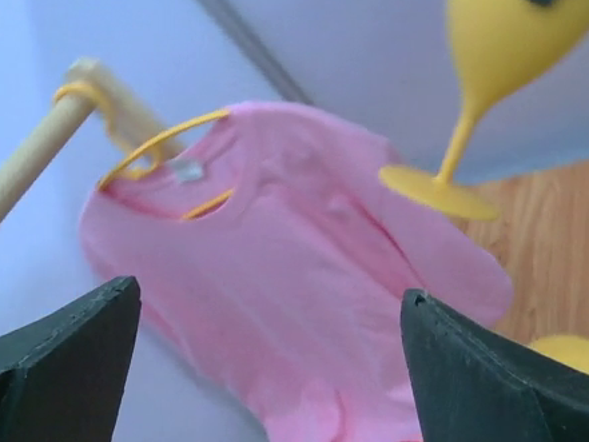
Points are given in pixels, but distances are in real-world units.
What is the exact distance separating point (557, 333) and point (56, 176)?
65.7 cm

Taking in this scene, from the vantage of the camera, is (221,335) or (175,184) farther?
(221,335)

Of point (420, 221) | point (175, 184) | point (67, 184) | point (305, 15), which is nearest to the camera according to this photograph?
point (420, 221)

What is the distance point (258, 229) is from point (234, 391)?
326 millimetres

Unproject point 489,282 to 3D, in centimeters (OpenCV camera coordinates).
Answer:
(18.7, 5.9, 50.8)

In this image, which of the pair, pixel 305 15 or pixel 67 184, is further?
pixel 305 15

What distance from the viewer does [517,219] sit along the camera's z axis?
803 mm

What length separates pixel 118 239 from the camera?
583 mm

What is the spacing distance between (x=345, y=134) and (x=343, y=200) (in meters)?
0.080

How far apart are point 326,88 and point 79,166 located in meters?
0.464

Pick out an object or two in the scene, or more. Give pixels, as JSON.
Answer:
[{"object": "lifted glass", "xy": [508, 23]}]

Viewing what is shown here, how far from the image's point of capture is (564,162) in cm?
81.7

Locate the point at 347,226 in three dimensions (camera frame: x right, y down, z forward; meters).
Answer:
(0.053, 0.006, 0.524)

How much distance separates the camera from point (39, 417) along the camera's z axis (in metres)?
0.086

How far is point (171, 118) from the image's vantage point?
2.611ft

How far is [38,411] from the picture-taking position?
8.5cm

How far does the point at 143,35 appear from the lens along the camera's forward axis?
2.576 ft

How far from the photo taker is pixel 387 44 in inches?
32.76
